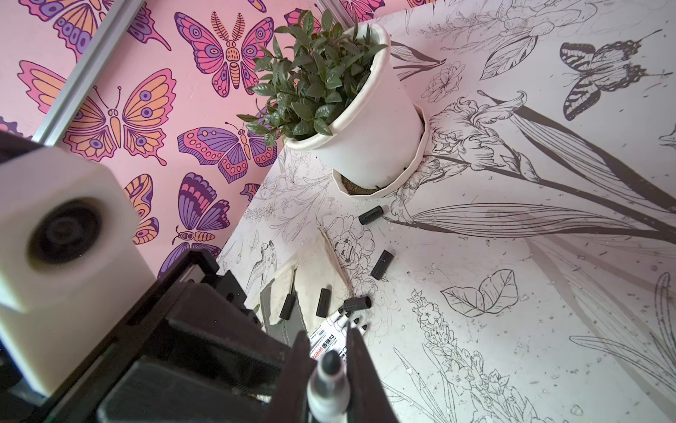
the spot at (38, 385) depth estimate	8.5cm.
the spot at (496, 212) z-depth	26.3cm.
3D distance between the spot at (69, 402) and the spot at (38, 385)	1.2cm.
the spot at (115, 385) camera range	8.9cm.
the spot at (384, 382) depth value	27.1cm.
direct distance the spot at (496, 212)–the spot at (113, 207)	29.7cm.
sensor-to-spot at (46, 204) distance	6.1cm.
